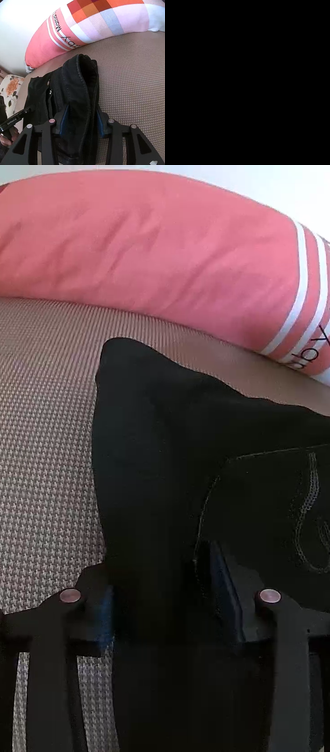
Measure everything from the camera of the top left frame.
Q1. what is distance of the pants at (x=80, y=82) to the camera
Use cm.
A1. I'd estimate 10.4 cm.

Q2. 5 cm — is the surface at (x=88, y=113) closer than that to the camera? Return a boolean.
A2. false

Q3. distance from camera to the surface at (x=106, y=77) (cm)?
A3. Looks like 14.6 cm.

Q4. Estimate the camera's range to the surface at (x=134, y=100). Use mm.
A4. About 99 mm from the camera.

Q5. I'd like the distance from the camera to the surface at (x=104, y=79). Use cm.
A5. Around 14.6 cm.

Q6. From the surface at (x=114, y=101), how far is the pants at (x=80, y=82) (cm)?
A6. Straight line: 6.3 cm.

